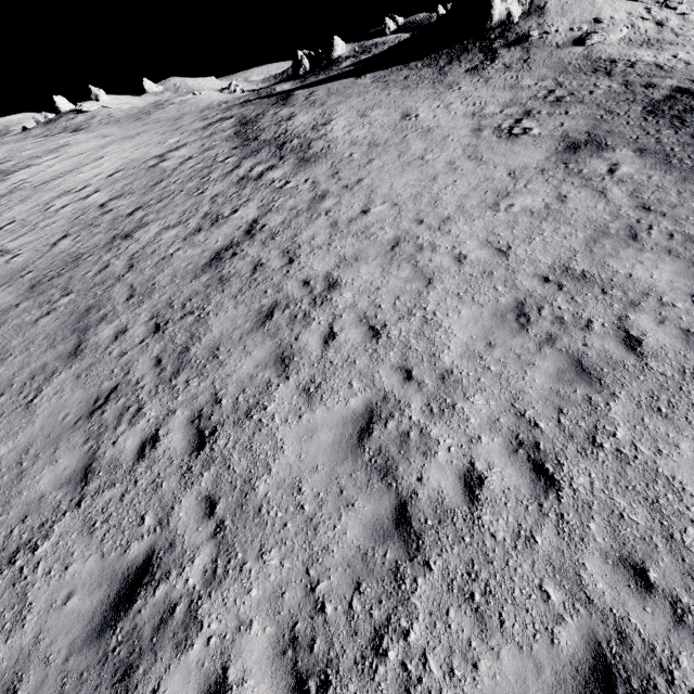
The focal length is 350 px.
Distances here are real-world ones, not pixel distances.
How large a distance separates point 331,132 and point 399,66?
13545 millimetres

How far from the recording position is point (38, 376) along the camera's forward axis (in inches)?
338

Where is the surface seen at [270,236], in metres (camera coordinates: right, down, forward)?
(-2.54, -3.66, 11.55)

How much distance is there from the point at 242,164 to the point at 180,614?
17.8 metres

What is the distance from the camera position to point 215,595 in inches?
185

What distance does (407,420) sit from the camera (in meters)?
6.09

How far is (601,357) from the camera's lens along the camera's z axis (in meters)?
6.28

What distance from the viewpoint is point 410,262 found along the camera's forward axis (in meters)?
9.23

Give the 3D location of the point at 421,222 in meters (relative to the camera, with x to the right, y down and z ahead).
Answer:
(2.25, -3.77, 10.53)

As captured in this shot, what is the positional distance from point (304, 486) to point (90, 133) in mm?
44134

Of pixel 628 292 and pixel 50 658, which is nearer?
pixel 50 658

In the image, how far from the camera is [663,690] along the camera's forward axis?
3.45 m

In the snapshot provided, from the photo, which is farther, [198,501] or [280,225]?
[280,225]

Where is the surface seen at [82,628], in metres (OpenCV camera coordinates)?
(-3.56, 3.79, 4.68)

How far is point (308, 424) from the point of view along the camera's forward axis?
635 cm

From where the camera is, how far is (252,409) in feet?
22.3

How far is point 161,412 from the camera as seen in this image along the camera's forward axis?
7.12 metres

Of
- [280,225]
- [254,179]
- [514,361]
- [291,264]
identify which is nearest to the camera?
[514,361]

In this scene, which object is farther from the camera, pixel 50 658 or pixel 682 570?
pixel 50 658

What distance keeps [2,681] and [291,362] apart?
5.90 meters

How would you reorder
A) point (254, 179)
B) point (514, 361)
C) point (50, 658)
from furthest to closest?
point (254, 179) > point (514, 361) > point (50, 658)

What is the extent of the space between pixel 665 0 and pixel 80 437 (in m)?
38.1

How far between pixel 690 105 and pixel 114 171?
2707cm
